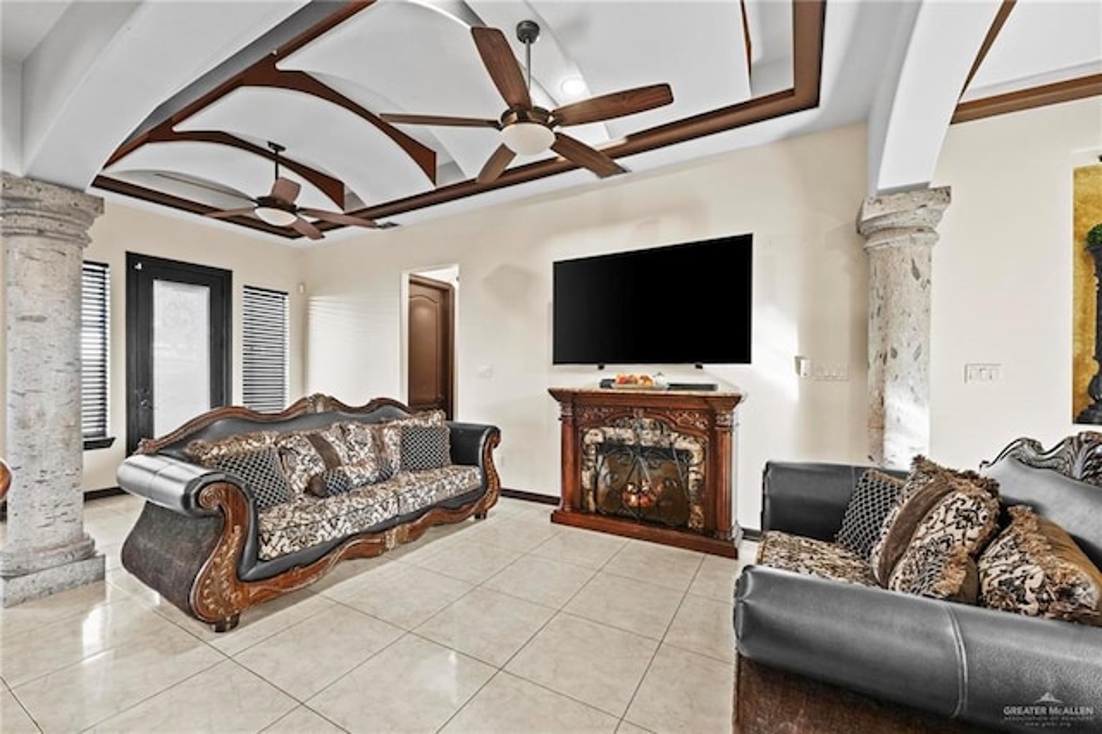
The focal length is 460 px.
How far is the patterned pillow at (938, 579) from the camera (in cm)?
130.2
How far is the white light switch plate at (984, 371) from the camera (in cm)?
294.1
